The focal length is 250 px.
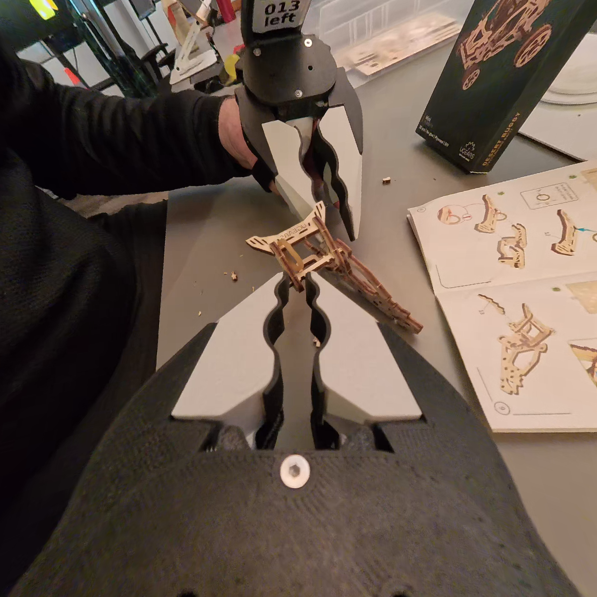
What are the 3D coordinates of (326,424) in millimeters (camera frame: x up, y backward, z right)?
(-78, -155, 17)

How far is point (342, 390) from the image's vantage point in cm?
7.0

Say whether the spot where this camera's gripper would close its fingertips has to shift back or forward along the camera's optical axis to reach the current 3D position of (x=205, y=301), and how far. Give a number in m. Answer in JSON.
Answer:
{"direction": "forward", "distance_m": 0.091}

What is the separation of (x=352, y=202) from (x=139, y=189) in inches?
11.77

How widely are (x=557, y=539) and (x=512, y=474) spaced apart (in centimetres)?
2.4

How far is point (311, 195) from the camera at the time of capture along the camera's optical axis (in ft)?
0.610

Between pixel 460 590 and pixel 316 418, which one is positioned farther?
pixel 316 418

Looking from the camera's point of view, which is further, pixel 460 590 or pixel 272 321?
pixel 272 321

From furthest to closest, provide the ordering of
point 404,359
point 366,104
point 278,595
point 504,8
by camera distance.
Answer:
point 366,104 > point 504,8 > point 404,359 > point 278,595

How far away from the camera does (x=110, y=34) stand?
47.77 inches

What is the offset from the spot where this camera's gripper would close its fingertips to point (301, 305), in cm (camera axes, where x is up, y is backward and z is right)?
(-2.1, -5.7, 0.2)

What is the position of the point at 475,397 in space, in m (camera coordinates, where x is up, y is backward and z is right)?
(-0.056, -0.141, 0.100)

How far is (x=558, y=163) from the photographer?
0.211 m

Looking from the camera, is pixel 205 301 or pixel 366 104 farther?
pixel 366 104

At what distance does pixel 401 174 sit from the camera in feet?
0.853

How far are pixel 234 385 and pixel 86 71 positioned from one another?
4769 millimetres

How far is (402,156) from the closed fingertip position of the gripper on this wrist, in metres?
0.221

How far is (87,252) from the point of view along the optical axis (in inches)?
8.98

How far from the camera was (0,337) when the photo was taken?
158mm

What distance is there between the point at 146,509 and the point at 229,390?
2.9cm

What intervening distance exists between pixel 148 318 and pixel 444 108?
0.354m

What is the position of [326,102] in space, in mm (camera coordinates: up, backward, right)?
(155, -198, 22)

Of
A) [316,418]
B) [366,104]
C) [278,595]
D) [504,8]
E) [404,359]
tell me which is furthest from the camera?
[366,104]

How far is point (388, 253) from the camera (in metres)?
0.212

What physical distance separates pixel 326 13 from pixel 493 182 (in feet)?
1.021

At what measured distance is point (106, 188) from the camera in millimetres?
329

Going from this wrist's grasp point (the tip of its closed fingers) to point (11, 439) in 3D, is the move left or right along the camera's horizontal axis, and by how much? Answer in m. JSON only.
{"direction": "left", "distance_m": 0.197}
